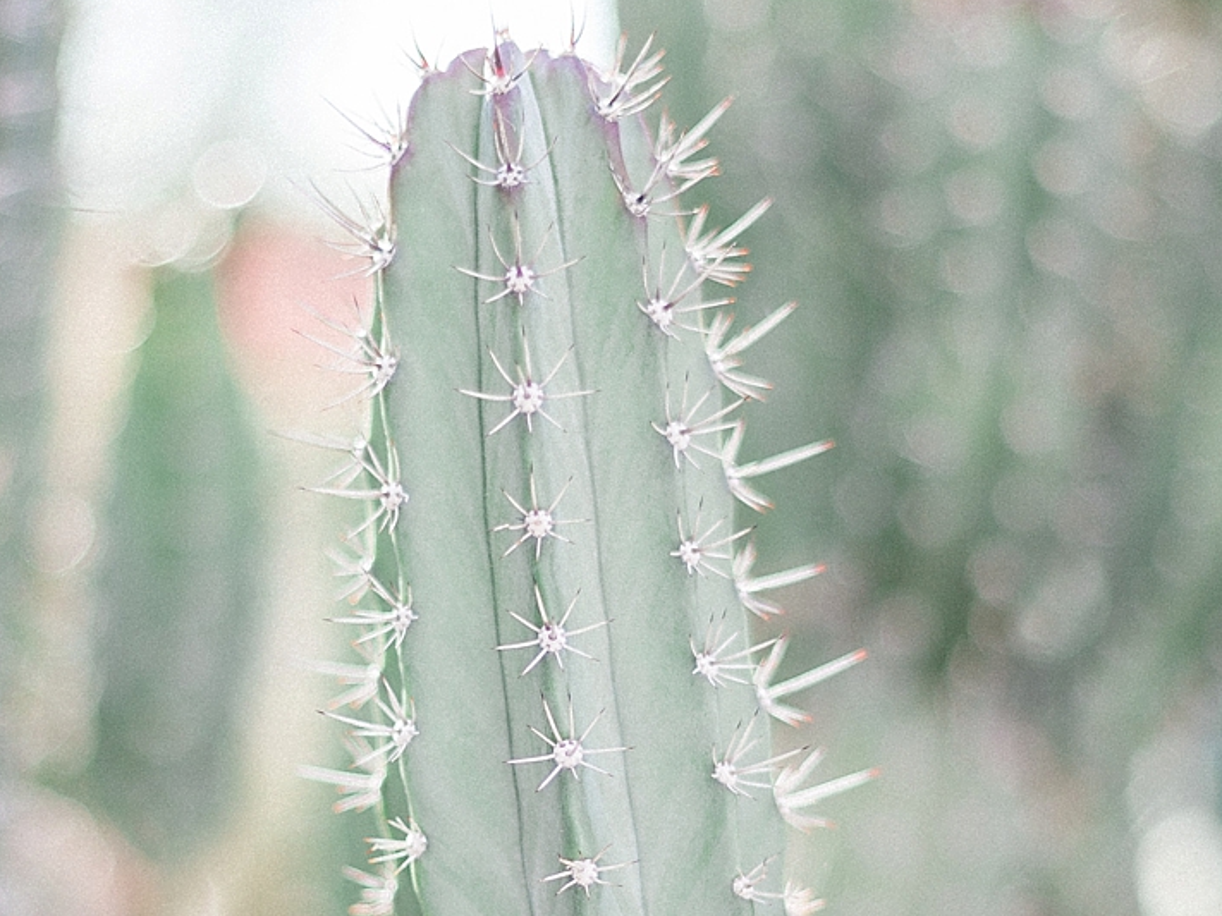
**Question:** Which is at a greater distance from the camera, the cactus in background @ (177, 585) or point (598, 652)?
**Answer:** The cactus in background @ (177, 585), I'd say.

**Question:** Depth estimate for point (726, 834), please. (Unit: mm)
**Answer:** About 729 millimetres.

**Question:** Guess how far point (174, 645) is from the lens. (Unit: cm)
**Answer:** Around 121 centimetres.

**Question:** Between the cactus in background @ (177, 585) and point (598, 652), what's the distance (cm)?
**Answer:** Somewhere around 54 centimetres.

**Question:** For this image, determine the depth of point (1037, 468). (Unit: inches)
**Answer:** Roughly 49 inches from the viewpoint.

